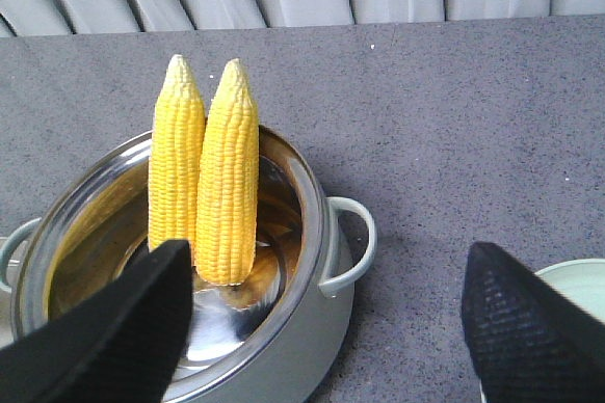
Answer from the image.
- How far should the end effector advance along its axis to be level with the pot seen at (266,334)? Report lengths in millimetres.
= 160
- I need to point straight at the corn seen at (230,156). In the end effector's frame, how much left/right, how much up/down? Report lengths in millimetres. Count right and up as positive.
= [-75, -75]
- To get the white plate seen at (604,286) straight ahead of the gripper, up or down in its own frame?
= down
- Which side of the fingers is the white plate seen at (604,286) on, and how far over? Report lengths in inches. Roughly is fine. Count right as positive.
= 9
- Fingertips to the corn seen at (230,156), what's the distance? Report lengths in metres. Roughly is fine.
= 0.29
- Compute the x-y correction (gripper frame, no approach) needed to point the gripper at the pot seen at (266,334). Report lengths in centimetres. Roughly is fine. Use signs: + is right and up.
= [-4, -15]
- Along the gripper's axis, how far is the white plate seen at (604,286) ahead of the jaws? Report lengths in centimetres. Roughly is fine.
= 25
